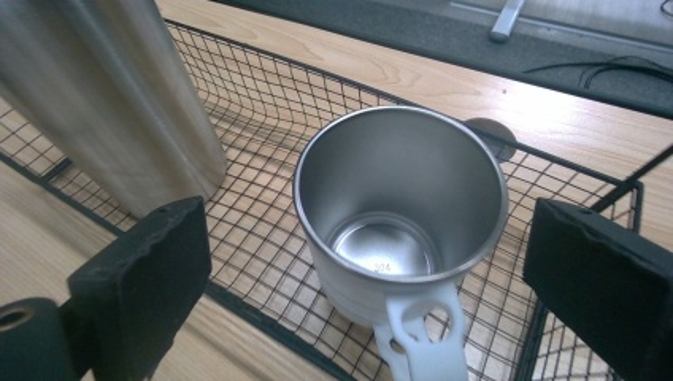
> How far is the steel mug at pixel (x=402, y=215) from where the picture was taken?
About 22.0 cm.
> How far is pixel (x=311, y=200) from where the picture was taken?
About 16.8 cm.
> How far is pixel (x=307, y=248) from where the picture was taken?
About 23.6 cm.
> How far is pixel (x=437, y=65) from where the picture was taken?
About 33.7 cm.
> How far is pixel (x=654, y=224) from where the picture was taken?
About 23.5 cm.
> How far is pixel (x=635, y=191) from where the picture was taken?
About 16.3 cm.
